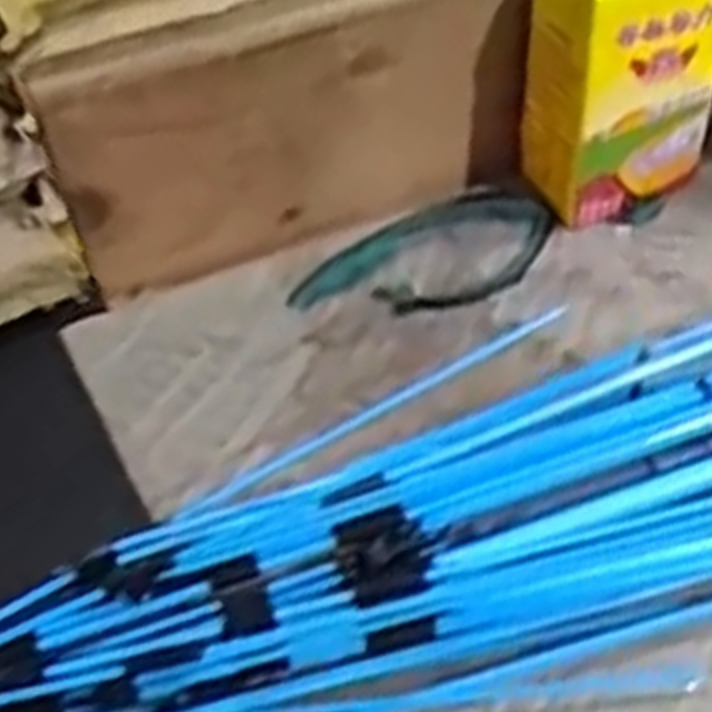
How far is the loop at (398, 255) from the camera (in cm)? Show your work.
Endpoints: (294, 310), (550, 212)
Real span ≈ 10.5 cm
Span in pixels = √((550 − 294)² + (310 − 212)²) = 274 px
Focal length ≈ 1390 px
Depth = focal length × real span ÷ span in pixels = 1390 × 10.5 ÷ 274 = 53.3 cm
